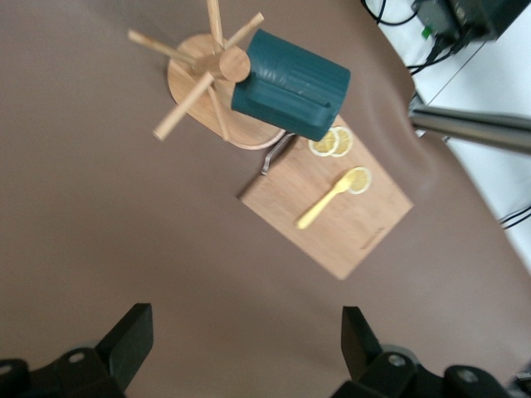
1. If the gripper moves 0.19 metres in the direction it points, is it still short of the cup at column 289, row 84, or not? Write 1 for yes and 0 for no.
0
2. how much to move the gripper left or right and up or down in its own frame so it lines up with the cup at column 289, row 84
It's 2.8 centimetres right and 15.0 centimetres up.
